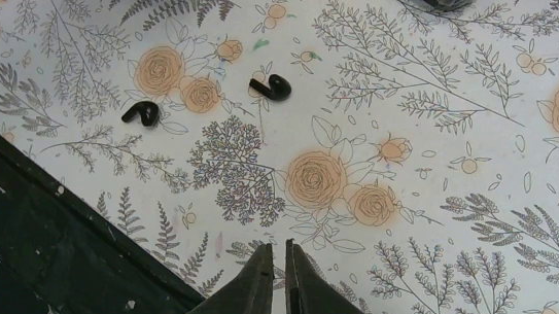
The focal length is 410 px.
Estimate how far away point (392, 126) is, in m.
0.266
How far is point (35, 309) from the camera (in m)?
0.300
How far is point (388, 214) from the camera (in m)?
0.259
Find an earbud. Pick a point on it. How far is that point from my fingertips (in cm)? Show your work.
Where the fingertips would meet: at (278, 254), depth ≈ 14.9 cm
Earbud: at (278, 92), depth ≈ 27.7 cm
Forward = object depth - fingertip depth = 27.7 - 14.9 = 12.8 cm
Right of the fingertips ≈ -0.1 cm
Down from the fingertips ≈ -9.4 cm
Distance = √(forward² + right² + down²) = √(12.8² + (-0.1)² + (-9.4)²) = 15.9 cm
